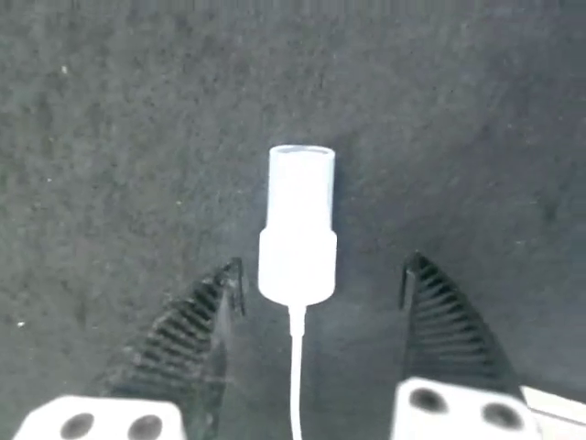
the spot at (390, 193) distance from viewpoint (millimeters) = 127
depth at the spot at (120, 336) (millimeters) = 141
the spot at (168, 183) distance to camera (millimeters) = 122
the spot at (229, 137) to the spot at (289, 195) dist (millimeters) = 24
Euclidean distance the spot at (120, 336) to the spot at (17, 421) (millimeters) = 57
the spot at (289, 195) depth estimate (millimeters) = 118
the spot at (17, 421)/the spot at (197, 14) closer to camera = spot at (197, 14)
camera-to-spot at (229, 137) distance (millimeters) = 118
